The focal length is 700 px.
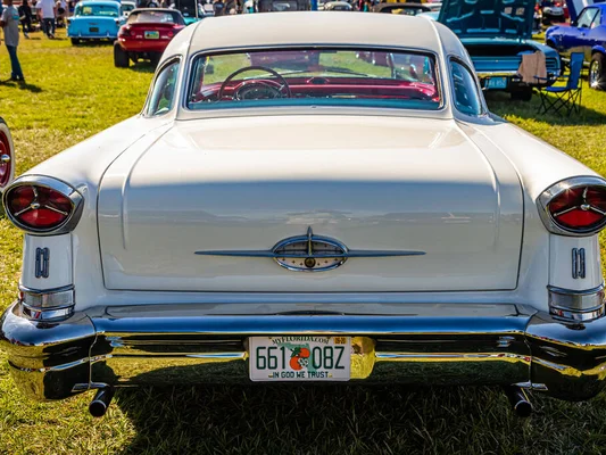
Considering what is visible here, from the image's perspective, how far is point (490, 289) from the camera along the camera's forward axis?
2321 millimetres

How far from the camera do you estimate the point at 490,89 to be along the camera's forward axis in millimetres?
10016

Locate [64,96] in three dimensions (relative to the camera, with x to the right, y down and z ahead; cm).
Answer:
(-401, -221, 1188)

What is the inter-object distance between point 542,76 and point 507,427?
308 inches

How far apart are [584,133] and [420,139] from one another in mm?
6773

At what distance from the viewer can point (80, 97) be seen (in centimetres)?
1181

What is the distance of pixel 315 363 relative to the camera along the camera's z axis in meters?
2.25

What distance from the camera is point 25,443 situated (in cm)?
270

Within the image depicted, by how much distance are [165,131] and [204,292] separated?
0.98 metres

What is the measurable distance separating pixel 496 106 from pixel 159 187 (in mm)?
9119

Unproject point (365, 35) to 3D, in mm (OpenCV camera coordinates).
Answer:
(320, -980, 3603)

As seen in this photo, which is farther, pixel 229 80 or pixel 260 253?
pixel 229 80

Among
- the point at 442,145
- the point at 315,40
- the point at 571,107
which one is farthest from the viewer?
the point at 571,107

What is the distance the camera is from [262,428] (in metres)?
2.77

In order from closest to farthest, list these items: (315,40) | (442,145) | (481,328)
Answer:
(481,328)
(442,145)
(315,40)

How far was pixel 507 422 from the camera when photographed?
2811 millimetres

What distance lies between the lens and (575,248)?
2.26 m

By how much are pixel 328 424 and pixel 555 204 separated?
124cm

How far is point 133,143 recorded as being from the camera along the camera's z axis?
2779 millimetres

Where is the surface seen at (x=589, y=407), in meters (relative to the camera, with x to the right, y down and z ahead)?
(1.19, 0.75, 2.92)

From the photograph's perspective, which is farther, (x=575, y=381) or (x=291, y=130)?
(x=291, y=130)

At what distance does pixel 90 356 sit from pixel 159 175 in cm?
62
